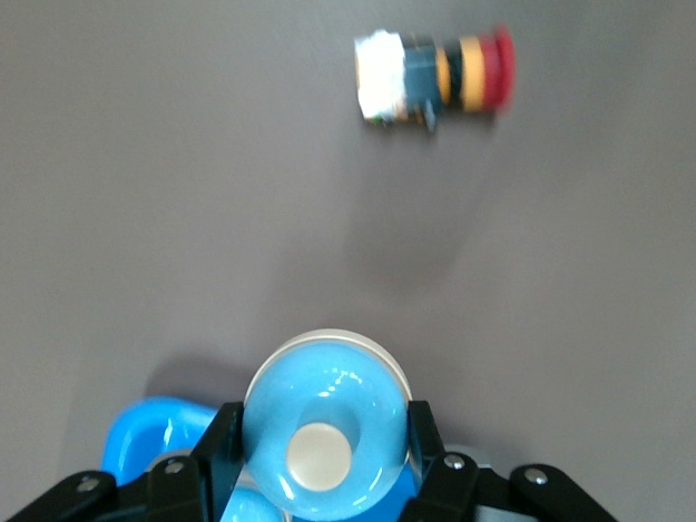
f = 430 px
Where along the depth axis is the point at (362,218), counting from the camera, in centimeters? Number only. 26
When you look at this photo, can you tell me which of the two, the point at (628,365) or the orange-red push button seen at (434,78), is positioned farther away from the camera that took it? point at (628,365)
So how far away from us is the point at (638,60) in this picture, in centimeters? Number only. 24
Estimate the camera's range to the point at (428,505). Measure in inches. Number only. 4
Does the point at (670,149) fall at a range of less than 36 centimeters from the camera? yes
